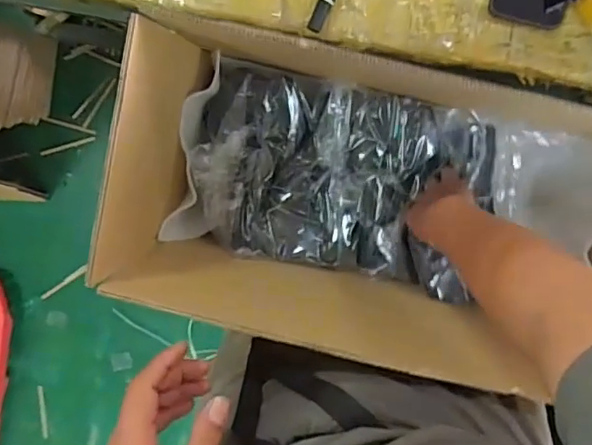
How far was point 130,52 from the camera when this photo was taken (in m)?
0.488

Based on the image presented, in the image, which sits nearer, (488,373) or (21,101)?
(488,373)

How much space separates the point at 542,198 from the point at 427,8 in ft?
1.032

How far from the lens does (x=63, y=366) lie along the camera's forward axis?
1527 millimetres

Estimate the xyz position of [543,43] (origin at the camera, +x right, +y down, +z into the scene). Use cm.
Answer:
(27.2, -19.6, 58.2)

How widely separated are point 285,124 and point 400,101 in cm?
15.2

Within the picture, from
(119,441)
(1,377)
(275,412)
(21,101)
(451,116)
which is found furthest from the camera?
(1,377)

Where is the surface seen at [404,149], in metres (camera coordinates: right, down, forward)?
(0.144, -0.097, 0.715)

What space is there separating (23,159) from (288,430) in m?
1.178

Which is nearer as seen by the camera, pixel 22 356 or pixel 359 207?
pixel 359 207

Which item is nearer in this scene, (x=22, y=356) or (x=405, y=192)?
(x=405, y=192)

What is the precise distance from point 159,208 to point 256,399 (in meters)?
0.254

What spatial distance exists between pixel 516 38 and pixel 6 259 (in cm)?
137.5

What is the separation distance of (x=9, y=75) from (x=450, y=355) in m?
1.158

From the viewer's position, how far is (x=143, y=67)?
1.679 feet

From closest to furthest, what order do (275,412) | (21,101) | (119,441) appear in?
1. (119,441)
2. (275,412)
3. (21,101)

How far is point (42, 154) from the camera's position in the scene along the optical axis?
55.97 inches

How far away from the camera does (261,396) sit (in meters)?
0.573

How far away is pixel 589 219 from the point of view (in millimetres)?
698

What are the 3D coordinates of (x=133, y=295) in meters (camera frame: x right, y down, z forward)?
(-0.197, 0.088, 0.688)

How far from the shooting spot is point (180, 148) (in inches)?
26.96

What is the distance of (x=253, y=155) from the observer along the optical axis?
73.0 centimetres

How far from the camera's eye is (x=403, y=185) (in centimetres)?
73.2
